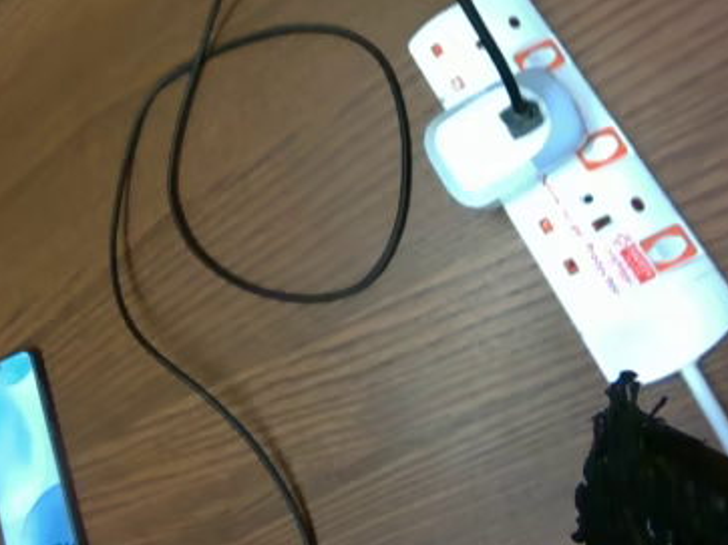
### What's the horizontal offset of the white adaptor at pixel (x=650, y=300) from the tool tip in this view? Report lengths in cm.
17cm right

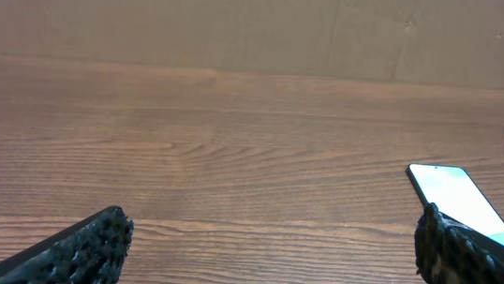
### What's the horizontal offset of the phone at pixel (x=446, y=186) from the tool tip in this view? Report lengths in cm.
20cm right

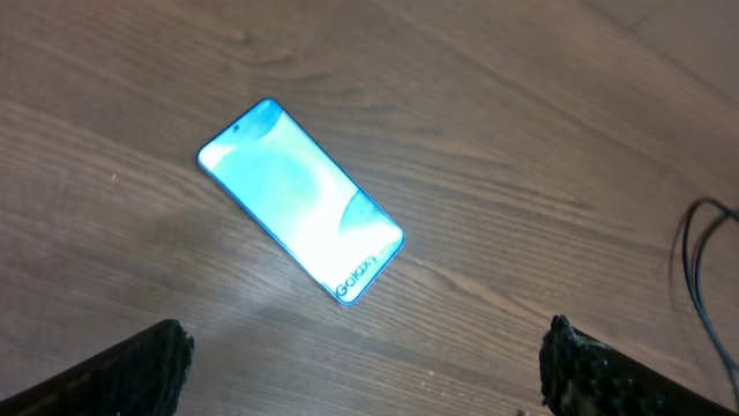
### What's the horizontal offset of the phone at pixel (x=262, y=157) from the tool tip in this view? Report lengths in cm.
8cm left

